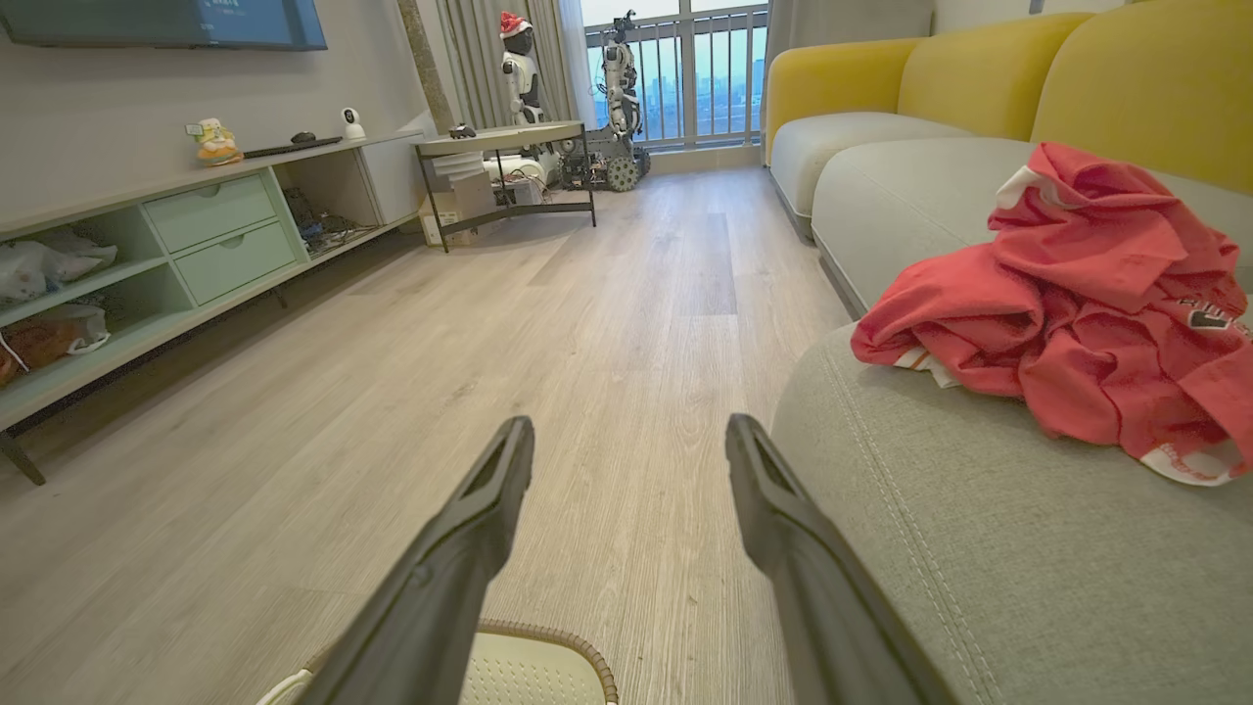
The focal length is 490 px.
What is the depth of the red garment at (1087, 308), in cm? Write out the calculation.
True span ~ 16.8 cm
Edges: (1041, 425), (1143, 171)
Span in pixels = sqrt((1143 - 1041)**2 + (425 - 171)**2) = 274 px
Depth = focal length * true span / span in pixels = 490 * 16.8 / 274 = 30.0 cm
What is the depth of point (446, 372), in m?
1.256
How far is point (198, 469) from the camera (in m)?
1.017
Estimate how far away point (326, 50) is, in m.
2.258
